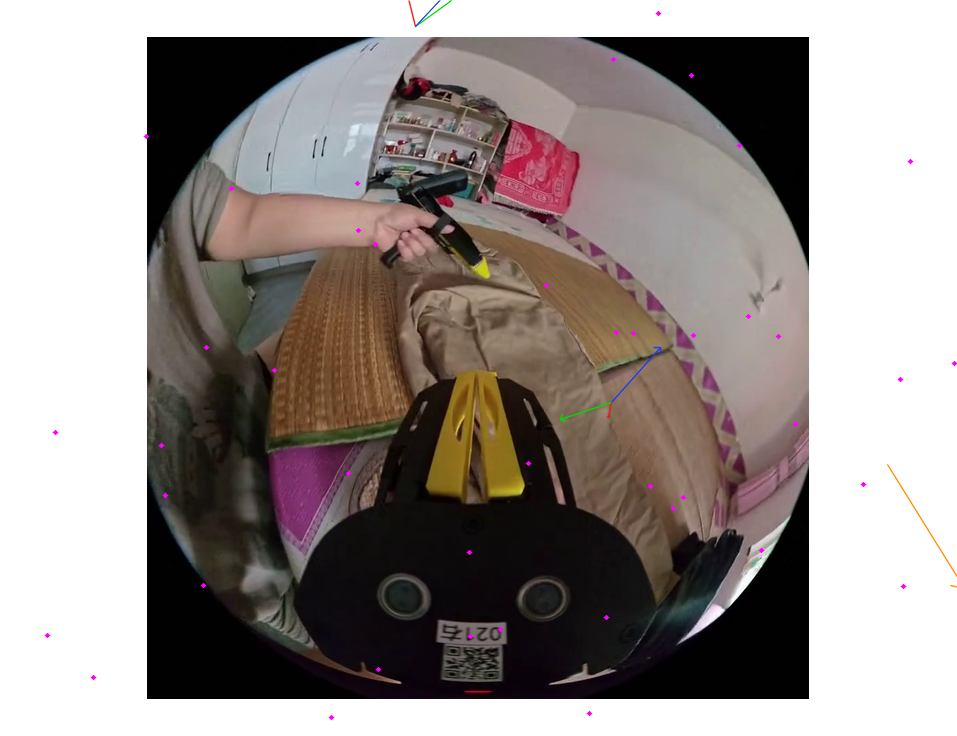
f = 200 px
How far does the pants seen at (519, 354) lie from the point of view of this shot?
Roughly 49 cm from the viewpoint.
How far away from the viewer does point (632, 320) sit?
It's 124 cm away.
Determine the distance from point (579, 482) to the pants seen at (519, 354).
I'd say 34 cm.
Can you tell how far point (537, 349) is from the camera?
It's roughly 51 cm from the lens.
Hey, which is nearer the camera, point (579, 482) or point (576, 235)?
I'd say point (579, 482).
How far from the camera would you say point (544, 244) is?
Approximately 155 cm.
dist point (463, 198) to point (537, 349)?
Around 286 cm.
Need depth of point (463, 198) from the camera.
207 cm from the camera.
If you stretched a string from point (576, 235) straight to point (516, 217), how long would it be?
I get 90 cm.
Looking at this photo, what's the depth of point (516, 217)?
Around 210 cm.
